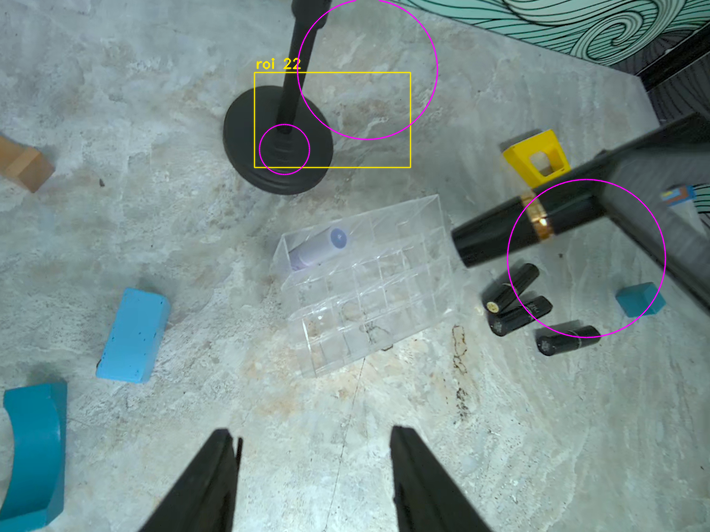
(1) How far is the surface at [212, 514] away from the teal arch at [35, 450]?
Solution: 21.1 centimeters
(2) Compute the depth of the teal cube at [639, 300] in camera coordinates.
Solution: 44.4 centimeters
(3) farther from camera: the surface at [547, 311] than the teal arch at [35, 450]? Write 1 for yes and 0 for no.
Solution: 1
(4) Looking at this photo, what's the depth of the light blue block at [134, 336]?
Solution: 19.9 centimeters
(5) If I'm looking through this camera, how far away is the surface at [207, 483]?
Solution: 6.6 centimeters
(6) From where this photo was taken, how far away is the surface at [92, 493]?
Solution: 18.9 centimeters
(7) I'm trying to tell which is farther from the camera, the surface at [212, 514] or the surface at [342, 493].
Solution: the surface at [342, 493]
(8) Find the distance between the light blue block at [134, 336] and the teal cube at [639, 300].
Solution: 55.5 centimeters
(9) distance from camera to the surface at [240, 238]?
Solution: 27.7 centimeters
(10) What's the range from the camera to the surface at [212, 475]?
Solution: 6.9 centimeters
